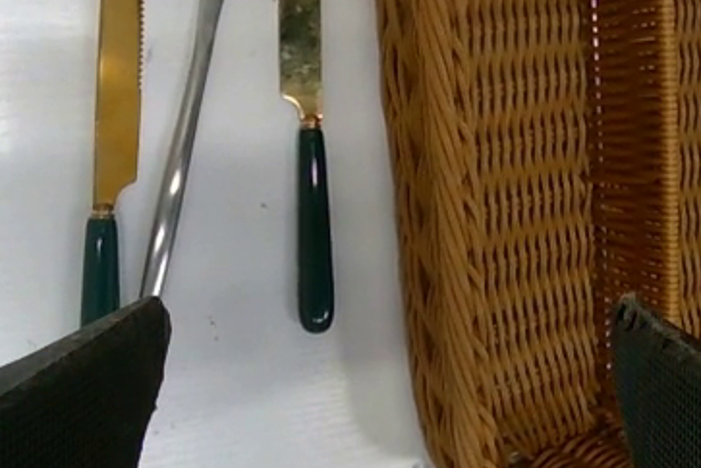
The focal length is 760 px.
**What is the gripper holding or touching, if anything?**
Nothing, it looks empty

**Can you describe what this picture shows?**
Two gold knives with dark green handles and a thin silver metal utensil lie on a white surface beside a brown wicker basket, with dark gripper fingers at the lower edges.

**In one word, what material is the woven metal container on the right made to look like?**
Wicker

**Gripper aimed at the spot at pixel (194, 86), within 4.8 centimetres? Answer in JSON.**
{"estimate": false}

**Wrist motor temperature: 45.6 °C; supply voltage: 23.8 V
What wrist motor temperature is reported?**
The wrist motor temperature is 45.6 °C.

